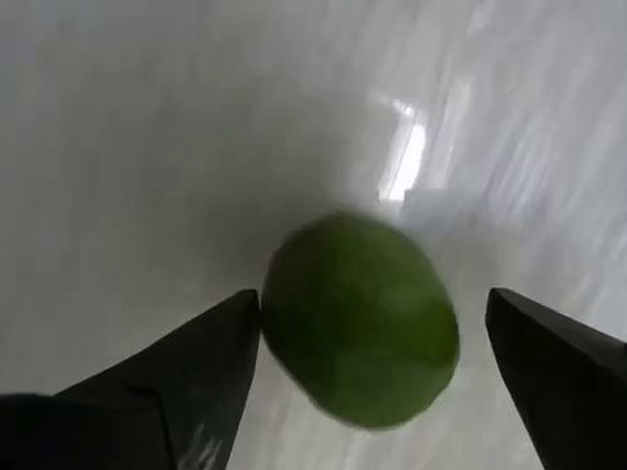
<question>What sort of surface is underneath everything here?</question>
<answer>It is a smooth, shiny grey surface that reflects some light.</answer>
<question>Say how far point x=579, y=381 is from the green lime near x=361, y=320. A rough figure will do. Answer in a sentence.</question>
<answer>Between point x=579, y=381 and the green lime near x=361, y=320, the distance is 4 cm.</answer>
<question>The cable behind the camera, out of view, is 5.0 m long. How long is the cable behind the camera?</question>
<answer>5.0 m</answer>
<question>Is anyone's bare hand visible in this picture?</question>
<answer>No, none is visible.</answer>
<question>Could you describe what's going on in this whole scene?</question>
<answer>A rounded green object that looks like a lime sits on a shiny grey surface. Two dark gripper fingers reach in from the lower left and lower right, one on either side of it. A bright white reflection shows just above it, and the picture is a little blurry.</answer>
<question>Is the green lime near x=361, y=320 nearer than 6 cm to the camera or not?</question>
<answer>no</answer>
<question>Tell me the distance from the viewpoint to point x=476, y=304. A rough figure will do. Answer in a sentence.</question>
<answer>Point x=476, y=304 is at a depth of 13 cm.</answer>
